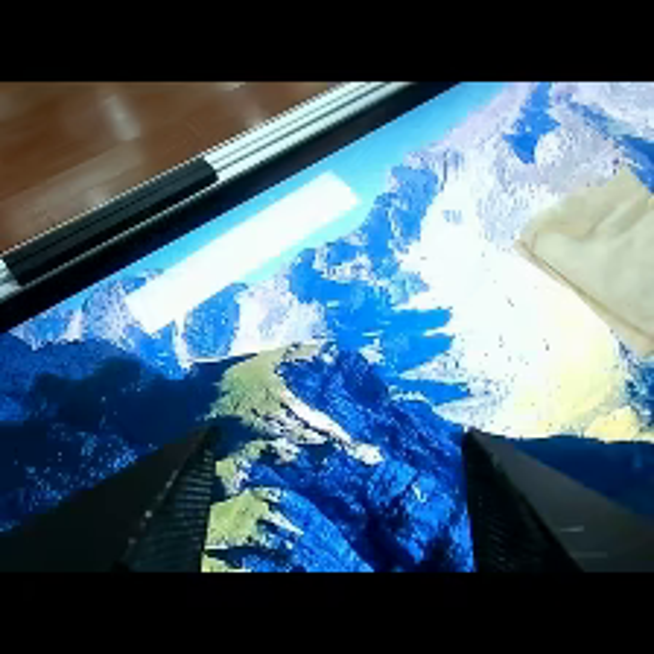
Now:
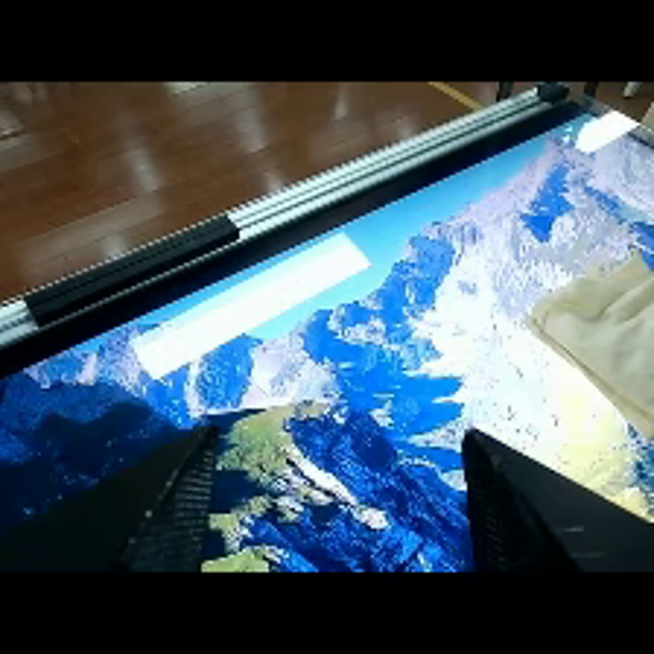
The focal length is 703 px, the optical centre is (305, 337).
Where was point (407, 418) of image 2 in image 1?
[398, 354]
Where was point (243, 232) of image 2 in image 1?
[221, 173]
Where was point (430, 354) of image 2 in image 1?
[418, 287]
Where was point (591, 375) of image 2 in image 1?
[583, 295]
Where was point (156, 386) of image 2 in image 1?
[143, 339]
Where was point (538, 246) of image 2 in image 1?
[523, 168]
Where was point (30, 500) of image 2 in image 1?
[31, 459]
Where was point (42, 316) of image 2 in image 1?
[22, 275]
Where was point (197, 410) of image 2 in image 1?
[186, 360]
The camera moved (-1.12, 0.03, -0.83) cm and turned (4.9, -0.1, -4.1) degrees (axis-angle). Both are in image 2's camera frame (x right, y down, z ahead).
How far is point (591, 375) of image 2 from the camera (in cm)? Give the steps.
Match in image 1: (583, 295)
Lens distortion: small
Without the rotation = (583, 295) rotated by (-4.9, 0.1, 4.1) degrees = (584, 375)
Parallax in x = 584 - 591 = -7 px, too small to triangulate
Depth ~ 69.3 cm
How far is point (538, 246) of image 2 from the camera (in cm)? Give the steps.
Match in image 1: (523, 168)
Lens distortion: small
Without the rotation = (523, 168) rotated by (-4.9, 0.1, 4.1) degrees = (530, 246)
Parallax in x = 530 - 538 = -8 px, too small to triangulate
Depth ~ 83.5 cm
